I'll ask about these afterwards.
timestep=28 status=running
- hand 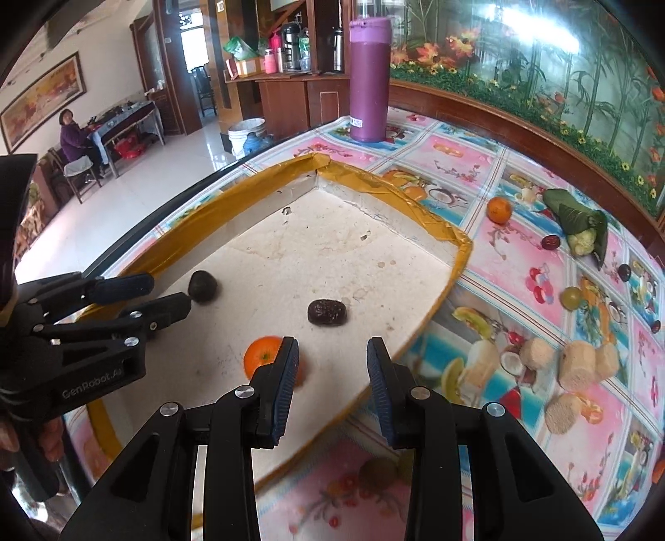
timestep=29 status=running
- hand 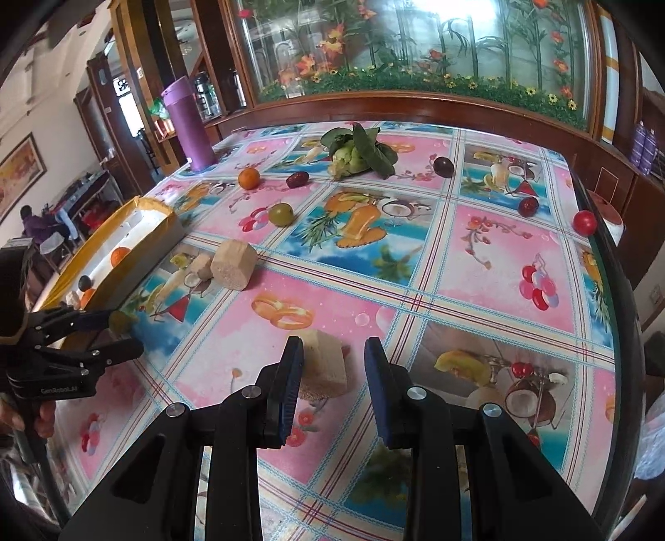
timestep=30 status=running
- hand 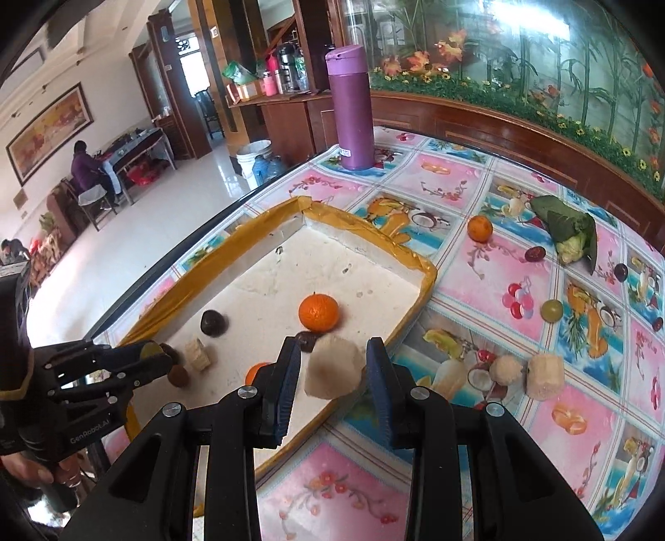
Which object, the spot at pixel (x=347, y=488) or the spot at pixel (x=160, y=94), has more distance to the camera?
spot at pixel (x=160, y=94)
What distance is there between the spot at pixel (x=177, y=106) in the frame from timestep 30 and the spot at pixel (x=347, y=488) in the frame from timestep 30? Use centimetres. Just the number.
390.5
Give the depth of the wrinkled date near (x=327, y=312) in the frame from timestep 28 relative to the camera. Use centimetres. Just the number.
16.8
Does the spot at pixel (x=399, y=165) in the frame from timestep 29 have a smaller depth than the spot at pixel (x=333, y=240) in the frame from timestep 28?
no
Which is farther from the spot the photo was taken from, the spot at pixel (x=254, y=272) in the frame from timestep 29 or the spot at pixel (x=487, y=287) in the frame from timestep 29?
spot at pixel (x=254, y=272) in the frame from timestep 29
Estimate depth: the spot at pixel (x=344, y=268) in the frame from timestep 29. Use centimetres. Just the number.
20.3
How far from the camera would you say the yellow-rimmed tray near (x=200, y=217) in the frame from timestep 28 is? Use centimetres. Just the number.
19.6
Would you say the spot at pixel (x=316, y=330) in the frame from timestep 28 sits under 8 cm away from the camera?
no
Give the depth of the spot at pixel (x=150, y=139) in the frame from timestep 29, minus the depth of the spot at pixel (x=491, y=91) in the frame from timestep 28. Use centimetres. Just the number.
95.1
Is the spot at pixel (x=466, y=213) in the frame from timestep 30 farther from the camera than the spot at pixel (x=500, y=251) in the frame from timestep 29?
yes
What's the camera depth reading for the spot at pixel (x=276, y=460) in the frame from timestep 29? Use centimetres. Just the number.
11.5
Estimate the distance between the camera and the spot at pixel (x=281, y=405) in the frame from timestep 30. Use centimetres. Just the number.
7.7
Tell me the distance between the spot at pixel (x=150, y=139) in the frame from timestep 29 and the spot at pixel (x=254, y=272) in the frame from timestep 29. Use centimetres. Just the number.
252.8
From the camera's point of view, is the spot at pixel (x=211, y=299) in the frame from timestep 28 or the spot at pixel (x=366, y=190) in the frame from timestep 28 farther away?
spot at pixel (x=366, y=190) in the frame from timestep 28
